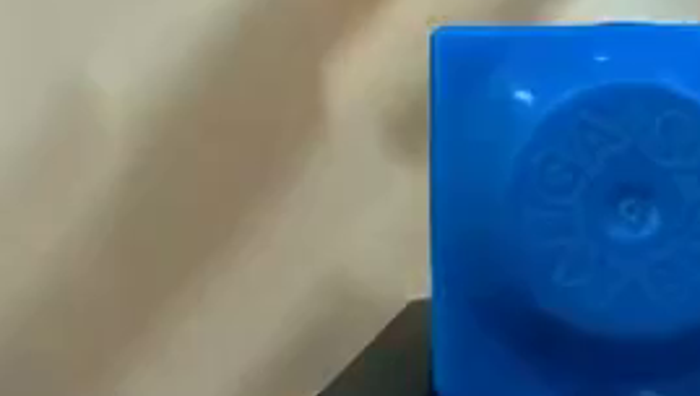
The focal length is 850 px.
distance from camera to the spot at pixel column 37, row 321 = 284 mm
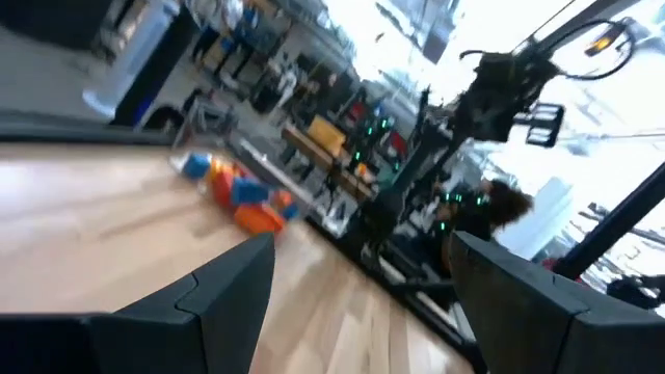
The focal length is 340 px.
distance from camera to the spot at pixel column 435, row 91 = 496 mm
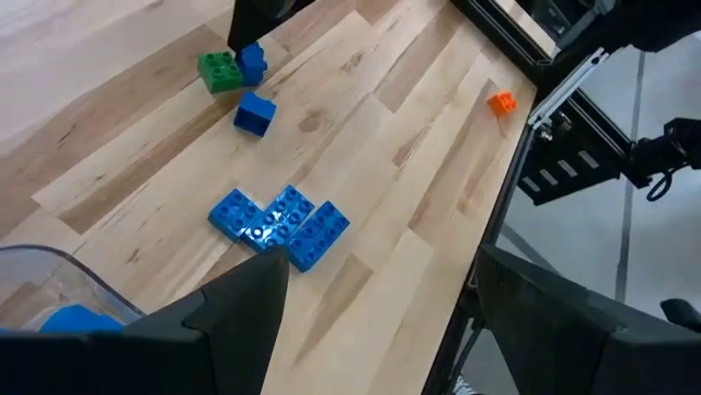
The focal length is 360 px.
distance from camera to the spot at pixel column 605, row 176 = 670 mm
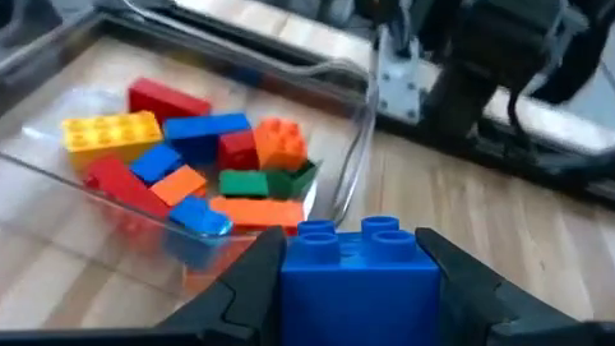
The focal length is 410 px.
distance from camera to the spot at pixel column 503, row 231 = 380 mm
